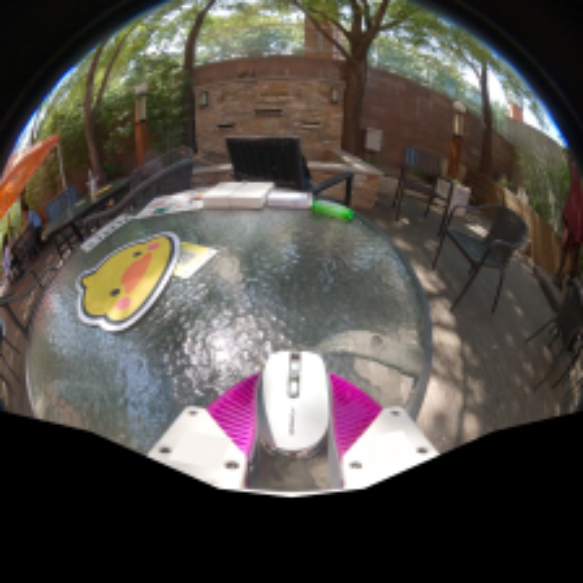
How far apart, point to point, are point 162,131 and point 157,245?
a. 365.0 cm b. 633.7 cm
a
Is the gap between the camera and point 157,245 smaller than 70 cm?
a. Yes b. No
a
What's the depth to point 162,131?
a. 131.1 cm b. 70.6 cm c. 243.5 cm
c
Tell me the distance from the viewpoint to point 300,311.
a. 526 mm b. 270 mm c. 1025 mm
b
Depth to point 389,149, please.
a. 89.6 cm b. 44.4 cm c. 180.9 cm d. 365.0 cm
d
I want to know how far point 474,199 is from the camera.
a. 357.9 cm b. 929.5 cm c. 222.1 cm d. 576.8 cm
a
